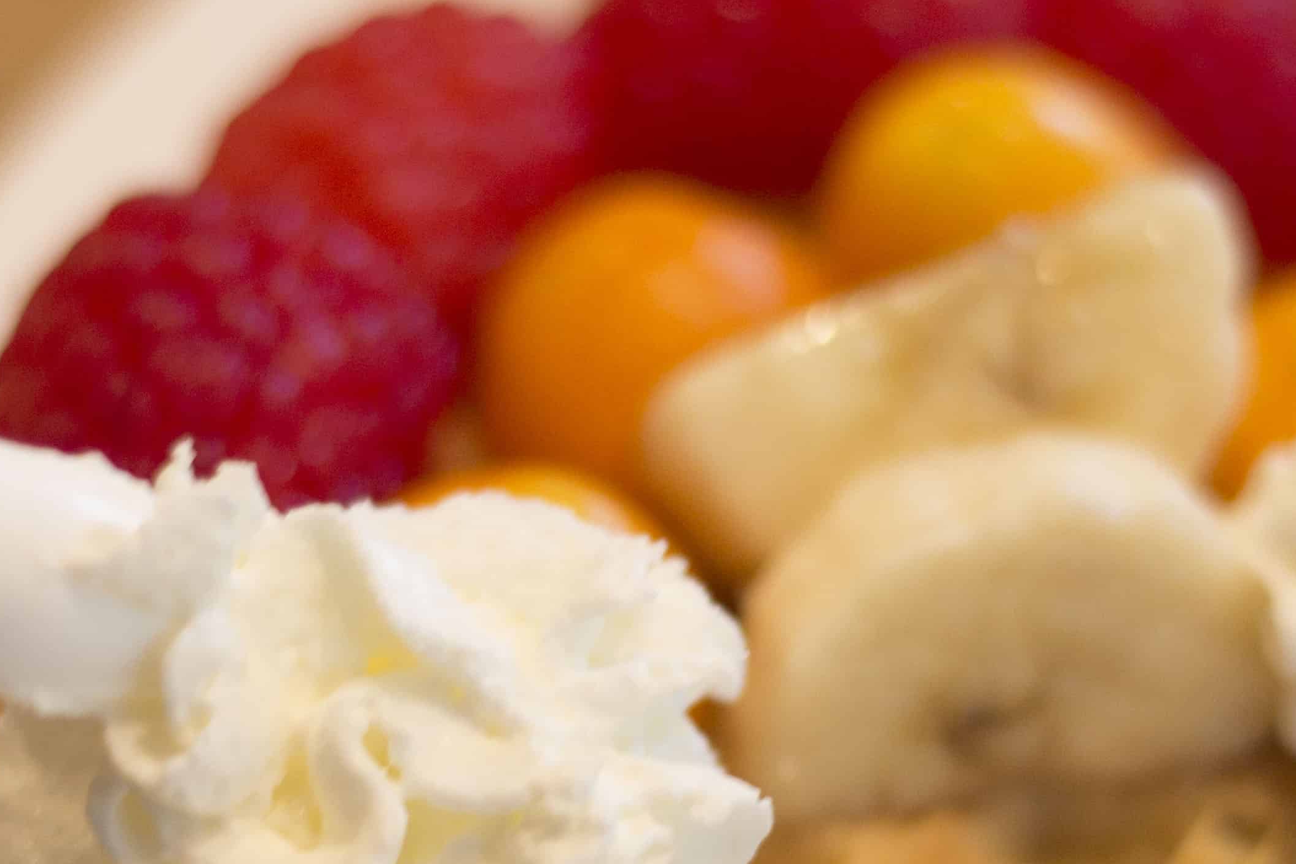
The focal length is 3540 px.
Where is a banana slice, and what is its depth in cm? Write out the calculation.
Location: (965, 363)
Opposite edges: (646, 471), (1245, 266)
Size in pixels = sqrt((1245 - 646)^2 + (471 - 266)^2) = 633 px
Real size: about 3.6 cm
Depth = focal length * real size / size in pixels = 3540 * 3.6 / 633 = 20.1 cm
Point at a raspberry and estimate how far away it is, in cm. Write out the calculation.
Location: (231, 348)
Opposite edges: (15, 325), (455, 372)
Size in pixels = sqrt((455 - 15)^2 + (372 - 325)^2) = 443 px
Real size: about 2.5 cm
Depth = focal length * real size / size in pixels = 3540 * 2.5 / 443 = 20.0 cm
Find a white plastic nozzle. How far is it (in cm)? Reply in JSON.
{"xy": [26, 583], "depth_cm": 15.9}
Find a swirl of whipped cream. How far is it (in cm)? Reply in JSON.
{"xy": [380, 831], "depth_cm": 17.1}
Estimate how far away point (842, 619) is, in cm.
19.2
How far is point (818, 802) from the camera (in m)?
0.200
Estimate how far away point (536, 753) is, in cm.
17.3
